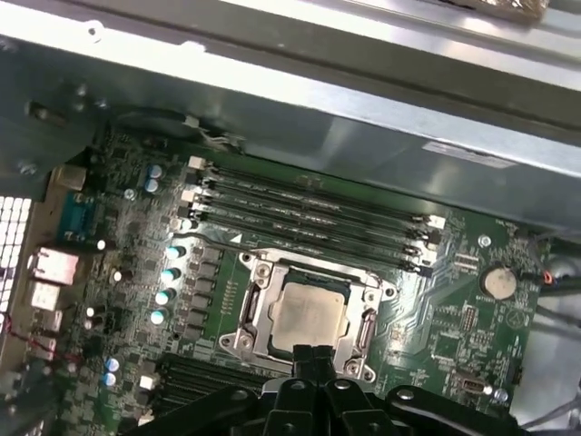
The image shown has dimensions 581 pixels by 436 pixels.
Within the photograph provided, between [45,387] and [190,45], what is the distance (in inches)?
9.49

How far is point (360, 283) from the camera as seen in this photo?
226 millimetres

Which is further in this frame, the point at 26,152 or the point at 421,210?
the point at 421,210

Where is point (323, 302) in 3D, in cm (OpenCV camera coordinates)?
(2.2, 5.0, 22.2)

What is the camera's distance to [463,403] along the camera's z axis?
0.232 metres

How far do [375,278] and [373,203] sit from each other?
0.154ft

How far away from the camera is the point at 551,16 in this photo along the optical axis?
0.253 m

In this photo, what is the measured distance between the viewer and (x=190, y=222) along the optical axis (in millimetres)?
222

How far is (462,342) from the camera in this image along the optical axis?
0.232 metres

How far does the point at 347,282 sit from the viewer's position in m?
0.225

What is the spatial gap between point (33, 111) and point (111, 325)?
135 millimetres

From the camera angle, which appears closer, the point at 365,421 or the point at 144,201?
the point at 365,421

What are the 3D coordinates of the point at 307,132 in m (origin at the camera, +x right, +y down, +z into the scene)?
(0.008, -0.038, 0.153)

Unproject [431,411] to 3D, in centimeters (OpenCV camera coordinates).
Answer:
(4.0, 5.3, 10.0)

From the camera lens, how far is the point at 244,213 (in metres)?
0.228

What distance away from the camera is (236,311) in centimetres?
23.0

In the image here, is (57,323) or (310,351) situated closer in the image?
(310,351)

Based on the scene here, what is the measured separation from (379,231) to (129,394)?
7.57 inches

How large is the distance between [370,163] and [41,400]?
0.240m

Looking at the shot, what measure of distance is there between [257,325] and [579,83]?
0.281 m

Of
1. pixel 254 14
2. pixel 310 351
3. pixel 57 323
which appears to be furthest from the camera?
pixel 57 323

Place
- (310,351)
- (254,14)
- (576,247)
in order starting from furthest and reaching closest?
(576,247)
(310,351)
(254,14)

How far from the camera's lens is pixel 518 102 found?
8.0cm
